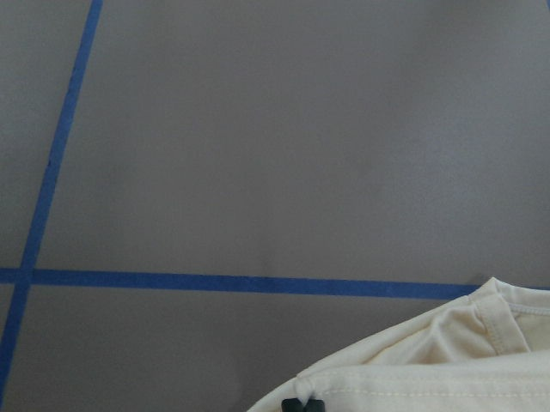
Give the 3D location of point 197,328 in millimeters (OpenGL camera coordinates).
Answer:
(-49, -75, -250)

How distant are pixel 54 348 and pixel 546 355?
0.290 metres

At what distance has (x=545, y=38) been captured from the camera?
33.9cm

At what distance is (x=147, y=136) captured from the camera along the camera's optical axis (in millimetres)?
301

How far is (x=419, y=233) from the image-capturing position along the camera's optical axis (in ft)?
0.894

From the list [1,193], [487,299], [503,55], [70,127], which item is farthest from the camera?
[503,55]

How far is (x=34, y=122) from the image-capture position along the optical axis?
1.010 feet

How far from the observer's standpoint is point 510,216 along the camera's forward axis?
0.277 meters

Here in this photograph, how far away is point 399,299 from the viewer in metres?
0.256

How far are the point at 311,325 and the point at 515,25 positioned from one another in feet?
1.024

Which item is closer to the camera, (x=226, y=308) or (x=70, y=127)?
(x=226, y=308)

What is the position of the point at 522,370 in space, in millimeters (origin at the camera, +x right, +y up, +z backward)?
(134, -88, -215)

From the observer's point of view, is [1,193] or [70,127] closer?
[1,193]

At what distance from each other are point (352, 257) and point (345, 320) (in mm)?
42

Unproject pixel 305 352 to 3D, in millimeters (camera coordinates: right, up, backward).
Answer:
(18, -88, -244)

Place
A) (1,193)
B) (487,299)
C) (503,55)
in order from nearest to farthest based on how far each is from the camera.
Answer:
(487,299) < (1,193) < (503,55)

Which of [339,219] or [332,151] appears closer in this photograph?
[339,219]

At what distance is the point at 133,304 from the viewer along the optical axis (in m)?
0.255

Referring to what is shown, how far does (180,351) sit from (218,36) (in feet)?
0.831

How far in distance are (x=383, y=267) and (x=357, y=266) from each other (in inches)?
0.67

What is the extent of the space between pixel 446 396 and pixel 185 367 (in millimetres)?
146

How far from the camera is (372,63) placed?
0.329 metres

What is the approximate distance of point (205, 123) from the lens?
306mm
